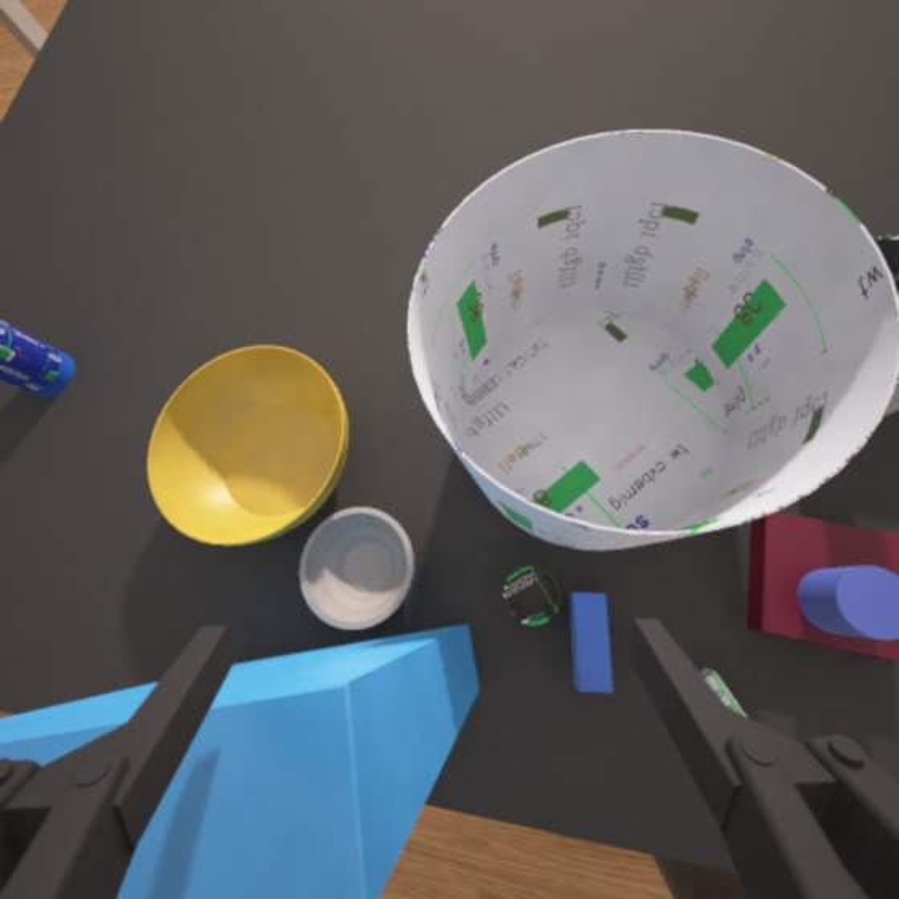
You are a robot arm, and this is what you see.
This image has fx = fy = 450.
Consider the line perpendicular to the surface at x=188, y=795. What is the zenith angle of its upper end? approx. 0°
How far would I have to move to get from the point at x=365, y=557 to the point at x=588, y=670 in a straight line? approx. 18cm
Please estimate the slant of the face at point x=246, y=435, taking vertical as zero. approx. 90°
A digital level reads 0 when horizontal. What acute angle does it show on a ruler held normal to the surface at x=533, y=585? approx. 90°
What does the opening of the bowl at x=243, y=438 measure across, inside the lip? approx. 16cm
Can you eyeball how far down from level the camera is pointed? approx. 70°
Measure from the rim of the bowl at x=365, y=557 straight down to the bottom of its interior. approx. 3cm
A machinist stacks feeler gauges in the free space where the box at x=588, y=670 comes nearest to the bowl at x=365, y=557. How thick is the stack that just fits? approx. 11cm
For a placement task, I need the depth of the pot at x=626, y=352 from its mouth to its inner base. approx. 16cm
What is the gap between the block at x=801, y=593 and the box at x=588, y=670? approx. 10cm
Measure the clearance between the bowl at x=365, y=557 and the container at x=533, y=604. approx. 7cm
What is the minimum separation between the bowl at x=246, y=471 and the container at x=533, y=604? approx. 15cm
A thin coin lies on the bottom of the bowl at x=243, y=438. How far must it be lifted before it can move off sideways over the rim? approx. 5cm
